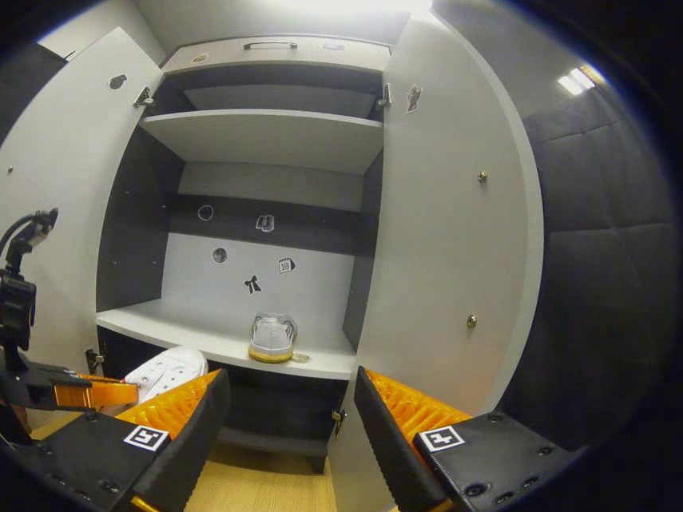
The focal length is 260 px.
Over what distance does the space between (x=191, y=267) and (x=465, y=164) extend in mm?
632

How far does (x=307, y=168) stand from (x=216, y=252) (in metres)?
0.33

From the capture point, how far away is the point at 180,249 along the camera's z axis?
1.848 ft

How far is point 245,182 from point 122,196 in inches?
12.45

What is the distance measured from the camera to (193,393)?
3.67 inches

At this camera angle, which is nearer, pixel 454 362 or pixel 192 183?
pixel 454 362

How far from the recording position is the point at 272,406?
436 millimetres

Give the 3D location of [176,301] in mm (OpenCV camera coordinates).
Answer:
(-426, 134, 555)

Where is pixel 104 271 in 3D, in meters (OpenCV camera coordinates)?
(-0.422, 0.027, 0.312)

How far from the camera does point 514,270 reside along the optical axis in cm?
10.4

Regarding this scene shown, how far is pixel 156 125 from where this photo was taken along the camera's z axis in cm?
34.6

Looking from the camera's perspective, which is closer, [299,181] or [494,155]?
[494,155]

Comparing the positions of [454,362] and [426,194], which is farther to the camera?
[426,194]

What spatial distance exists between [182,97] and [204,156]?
20.2cm

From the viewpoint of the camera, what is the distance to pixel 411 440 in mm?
70

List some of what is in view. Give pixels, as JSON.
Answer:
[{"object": "light wooden floor", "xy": [269, 509]}]

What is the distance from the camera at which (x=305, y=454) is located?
0.986 ft

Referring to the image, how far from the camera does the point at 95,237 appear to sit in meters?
0.28
